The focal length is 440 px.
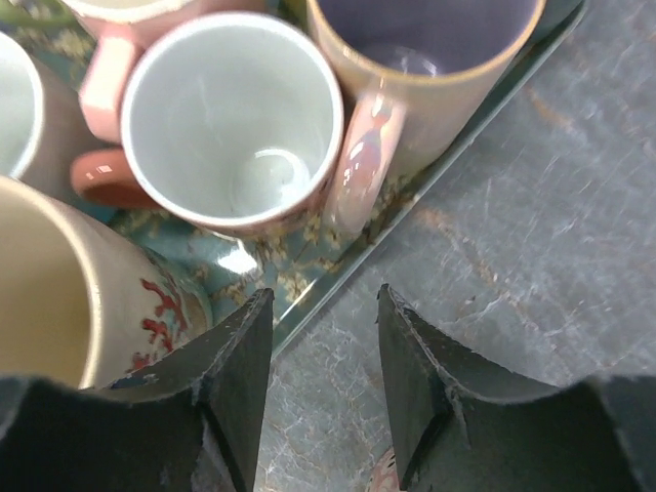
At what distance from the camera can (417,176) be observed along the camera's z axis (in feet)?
0.855

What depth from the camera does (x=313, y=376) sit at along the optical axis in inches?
9.88

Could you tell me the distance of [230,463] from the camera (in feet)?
0.263

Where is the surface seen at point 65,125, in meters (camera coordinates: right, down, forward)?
(-0.113, -0.052, 0.189)

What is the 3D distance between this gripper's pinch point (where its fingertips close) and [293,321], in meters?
0.106

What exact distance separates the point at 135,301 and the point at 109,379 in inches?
1.05

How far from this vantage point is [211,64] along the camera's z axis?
0.596ft

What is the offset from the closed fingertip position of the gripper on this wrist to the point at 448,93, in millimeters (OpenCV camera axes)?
(44, -71, 8)

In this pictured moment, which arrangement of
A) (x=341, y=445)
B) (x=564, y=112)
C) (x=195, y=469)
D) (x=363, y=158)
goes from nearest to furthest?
1. (x=195, y=469)
2. (x=363, y=158)
3. (x=341, y=445)
4. (x=564, y=112)

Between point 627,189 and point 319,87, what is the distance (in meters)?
0.208

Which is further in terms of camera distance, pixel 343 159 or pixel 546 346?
pixel 546 346

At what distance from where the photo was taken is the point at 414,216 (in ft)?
0.866

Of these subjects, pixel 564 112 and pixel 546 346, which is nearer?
pixel 546 346

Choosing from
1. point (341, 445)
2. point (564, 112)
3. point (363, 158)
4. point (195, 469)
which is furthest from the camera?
point (564, 112)

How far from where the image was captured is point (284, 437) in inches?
9.69

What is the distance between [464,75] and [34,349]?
0.205 metres

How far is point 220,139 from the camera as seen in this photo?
0.228m

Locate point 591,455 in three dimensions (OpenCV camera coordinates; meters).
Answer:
(0.020, 0.016, 0.032)

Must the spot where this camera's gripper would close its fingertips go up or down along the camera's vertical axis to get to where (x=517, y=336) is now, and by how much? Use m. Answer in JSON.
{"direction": "down", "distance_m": 0.035}

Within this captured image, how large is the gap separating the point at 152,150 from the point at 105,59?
0.123 ft

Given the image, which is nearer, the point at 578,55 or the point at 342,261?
the point at 342,261

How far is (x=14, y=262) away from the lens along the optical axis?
0.550 ft

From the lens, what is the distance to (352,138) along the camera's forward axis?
0.534ft

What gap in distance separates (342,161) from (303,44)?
46 mm

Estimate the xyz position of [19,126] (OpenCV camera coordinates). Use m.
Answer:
(-0.178, -0.069, 0.255)

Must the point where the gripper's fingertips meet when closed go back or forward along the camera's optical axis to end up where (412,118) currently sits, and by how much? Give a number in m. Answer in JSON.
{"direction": "forward", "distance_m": 0.026}

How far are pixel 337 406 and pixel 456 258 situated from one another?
109mm
